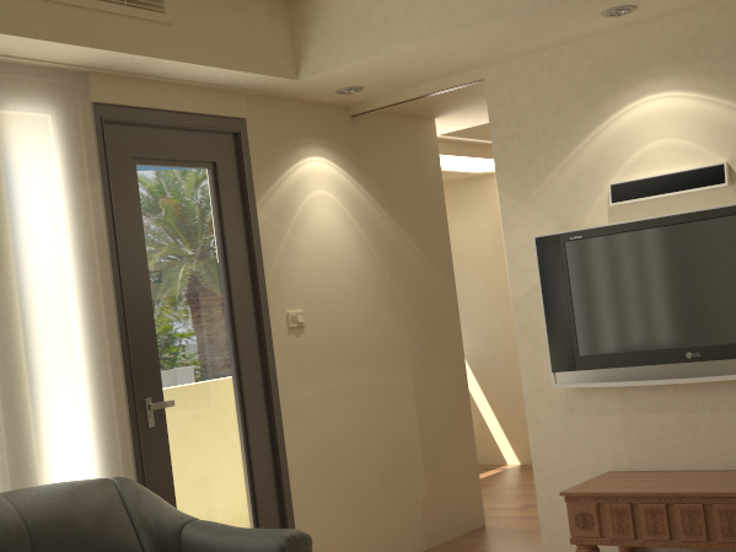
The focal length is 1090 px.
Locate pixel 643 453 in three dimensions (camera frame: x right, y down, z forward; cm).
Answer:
(132, 85, 530)

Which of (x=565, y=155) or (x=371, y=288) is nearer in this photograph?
(x=565, y=155)

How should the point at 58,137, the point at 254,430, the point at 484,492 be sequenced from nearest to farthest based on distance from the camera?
the point at 58,137 → the point at 254,430 → the point at 484,492

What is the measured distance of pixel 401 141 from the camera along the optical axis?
21.9ft

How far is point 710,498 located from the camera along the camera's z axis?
180 inches

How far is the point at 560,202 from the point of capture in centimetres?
550

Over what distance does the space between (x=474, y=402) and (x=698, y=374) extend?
4.65 meters

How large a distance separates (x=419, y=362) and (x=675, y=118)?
2.17m

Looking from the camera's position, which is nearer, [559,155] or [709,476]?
[709,476]

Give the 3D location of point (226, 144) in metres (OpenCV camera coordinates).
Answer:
(-0.71, -0.66, 5.44)

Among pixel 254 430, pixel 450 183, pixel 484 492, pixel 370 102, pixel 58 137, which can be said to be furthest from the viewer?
pixel 450 183

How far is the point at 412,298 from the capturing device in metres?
6.56

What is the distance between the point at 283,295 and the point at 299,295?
13 cm

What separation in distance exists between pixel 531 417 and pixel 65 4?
9.95 ft

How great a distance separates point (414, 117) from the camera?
6833 mm

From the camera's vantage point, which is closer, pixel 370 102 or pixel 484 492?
pixel 370 102

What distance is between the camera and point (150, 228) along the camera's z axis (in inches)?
197

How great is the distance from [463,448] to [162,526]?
299 cm

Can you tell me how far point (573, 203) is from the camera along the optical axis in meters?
5.46

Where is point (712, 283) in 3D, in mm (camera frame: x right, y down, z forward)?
(1533, 35, 4959)

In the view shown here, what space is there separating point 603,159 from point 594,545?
1830mm

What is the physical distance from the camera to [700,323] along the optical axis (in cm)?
500

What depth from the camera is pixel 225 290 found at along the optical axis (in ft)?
17.5
